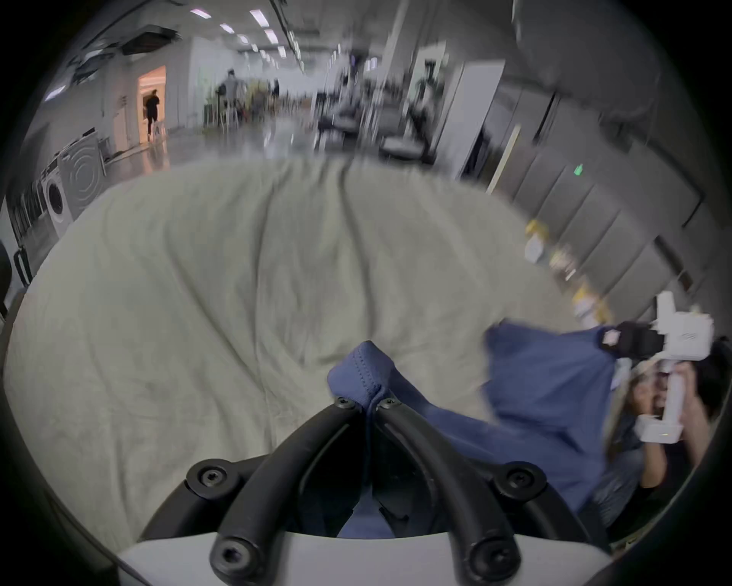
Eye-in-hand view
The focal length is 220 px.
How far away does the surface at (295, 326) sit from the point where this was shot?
Around 244 mm.
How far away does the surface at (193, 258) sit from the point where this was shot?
Around 265 mm.
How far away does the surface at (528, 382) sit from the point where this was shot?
Around 228 mm.
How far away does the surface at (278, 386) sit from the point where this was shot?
Around 194 mm.
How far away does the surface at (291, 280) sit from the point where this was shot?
Around 287 mm.
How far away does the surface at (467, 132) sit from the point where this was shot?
Around 2039 mm.
